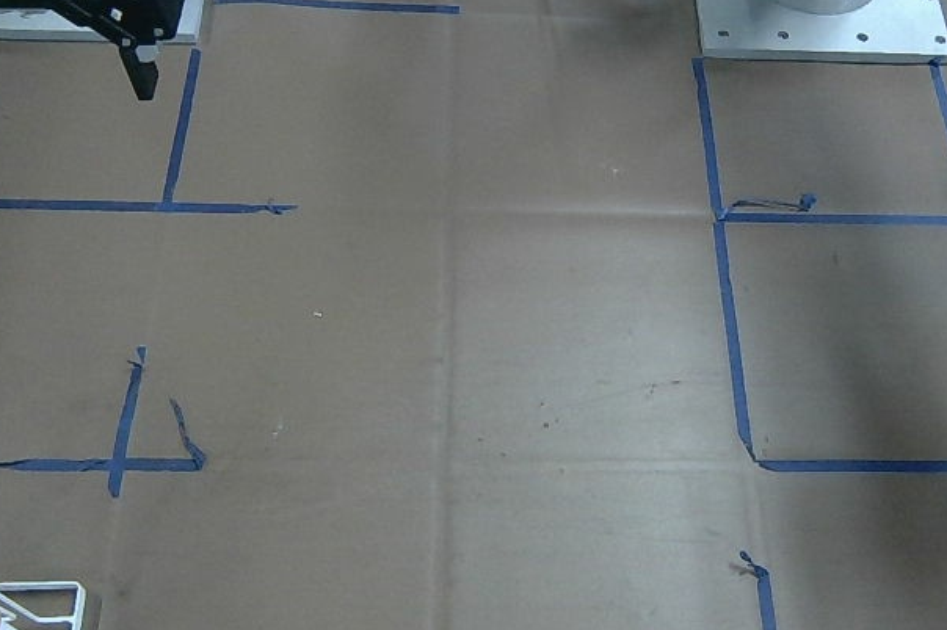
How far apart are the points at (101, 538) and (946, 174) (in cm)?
79.7
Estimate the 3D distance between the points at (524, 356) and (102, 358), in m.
0.342
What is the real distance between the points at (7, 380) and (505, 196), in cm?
43.9
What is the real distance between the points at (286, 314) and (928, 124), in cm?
62.8
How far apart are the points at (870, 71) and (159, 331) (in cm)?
71.5
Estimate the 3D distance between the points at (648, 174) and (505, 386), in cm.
25.3
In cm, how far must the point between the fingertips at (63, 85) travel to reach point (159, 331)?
34.6
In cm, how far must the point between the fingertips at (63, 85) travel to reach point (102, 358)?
34.7
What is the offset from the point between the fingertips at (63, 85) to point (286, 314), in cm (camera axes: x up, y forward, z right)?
-12.7, 32.0, 4.8
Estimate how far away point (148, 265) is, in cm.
93.5
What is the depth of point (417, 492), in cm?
83.9
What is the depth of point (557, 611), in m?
0.801
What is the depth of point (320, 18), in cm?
107.8
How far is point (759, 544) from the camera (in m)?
0.834
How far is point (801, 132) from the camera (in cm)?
103.5
